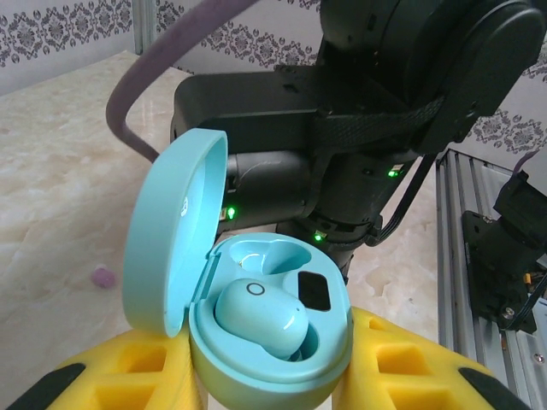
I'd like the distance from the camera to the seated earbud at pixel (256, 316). 7.1 cm from the camera.
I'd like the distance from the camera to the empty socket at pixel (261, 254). 10.8 cm from the camera.
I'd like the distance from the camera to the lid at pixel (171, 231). 5.6 cm from the camera.
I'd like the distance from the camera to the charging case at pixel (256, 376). 6.4 cm from the camera.
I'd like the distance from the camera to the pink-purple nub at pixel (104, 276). 32.3 cm from the camera.
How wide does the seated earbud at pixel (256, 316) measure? 1.3 cm, roughly.
